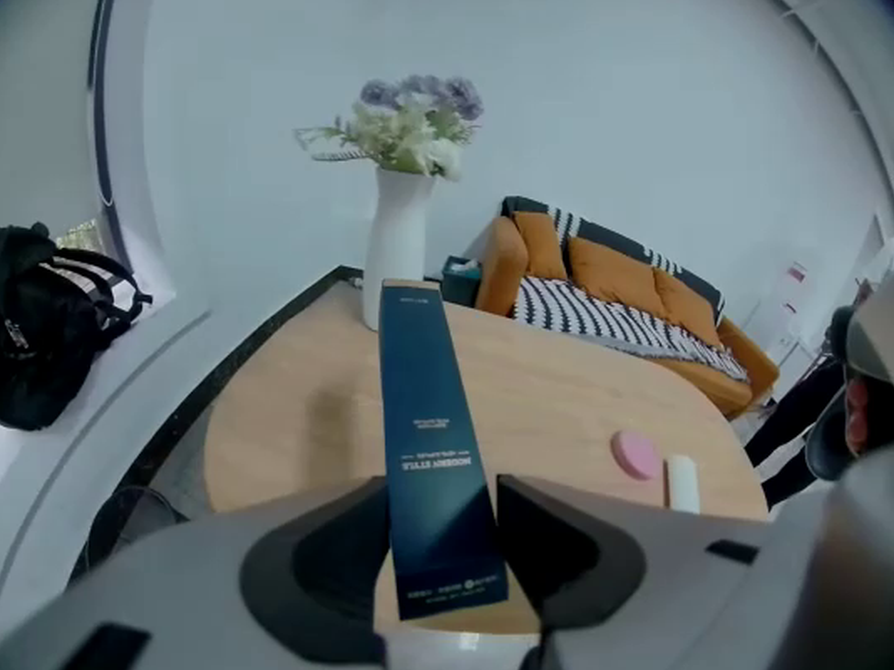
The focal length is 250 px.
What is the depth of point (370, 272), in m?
0.346
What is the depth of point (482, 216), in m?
1.213
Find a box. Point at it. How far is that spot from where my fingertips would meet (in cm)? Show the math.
Where the fingertips would meet: at (457, 470), depth: about 11.0 cm
Box: at (431, 432), depth: about 10.5 cm
Forward = object depth - fingertip depth = 10.5 - 11.0 = -0.5 cm
Right of the fingertips: about -1.2 cm
Down from the fingertips: about -2.0 cm
Distance = sqrt(forward^2 + right^2 + down^2) = sqrt((-0.5)^2 + (-1.2)^2 + (-2.0)^2) = 2.4 cm
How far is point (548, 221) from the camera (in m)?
1.049
